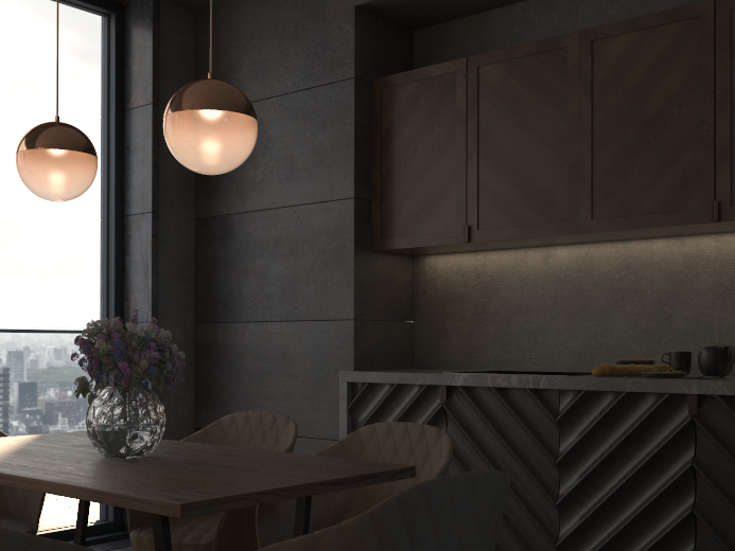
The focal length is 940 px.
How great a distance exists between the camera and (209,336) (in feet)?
17.3

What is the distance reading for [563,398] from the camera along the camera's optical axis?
3782 millimetres

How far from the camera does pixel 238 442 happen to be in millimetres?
3362

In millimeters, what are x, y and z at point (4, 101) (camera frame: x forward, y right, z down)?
(4802, -1853, -889)

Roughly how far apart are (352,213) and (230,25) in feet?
4.70

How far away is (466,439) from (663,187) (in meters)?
1.33

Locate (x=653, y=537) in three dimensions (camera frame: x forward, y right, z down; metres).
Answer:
(3.50, 1.08, 0.99)

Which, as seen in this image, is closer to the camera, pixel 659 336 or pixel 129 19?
pixel 659 336

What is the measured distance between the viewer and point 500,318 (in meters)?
4.64

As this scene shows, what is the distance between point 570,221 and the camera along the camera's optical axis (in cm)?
405

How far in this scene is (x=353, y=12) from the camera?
4.72 m

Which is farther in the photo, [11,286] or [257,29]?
[257,29]

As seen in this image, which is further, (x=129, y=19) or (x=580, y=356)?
(x=129, y=19)

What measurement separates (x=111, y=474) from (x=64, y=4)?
365cm

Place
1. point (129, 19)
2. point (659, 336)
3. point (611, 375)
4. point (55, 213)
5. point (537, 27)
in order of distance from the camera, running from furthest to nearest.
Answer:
point (129, 19)
point (55, 213)
point (537, 27)
point (659, 336)
point (611, 375)

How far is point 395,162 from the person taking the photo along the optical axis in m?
4.68

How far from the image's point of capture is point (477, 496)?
1.79 m

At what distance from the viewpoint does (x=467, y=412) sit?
407cm

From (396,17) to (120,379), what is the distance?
3.00 meters

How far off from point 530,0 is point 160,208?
2.23 metres

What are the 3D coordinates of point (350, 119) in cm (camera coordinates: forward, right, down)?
(469, -9, -77)

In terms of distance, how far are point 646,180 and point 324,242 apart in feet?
5.37

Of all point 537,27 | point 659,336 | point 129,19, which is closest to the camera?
point 659,336
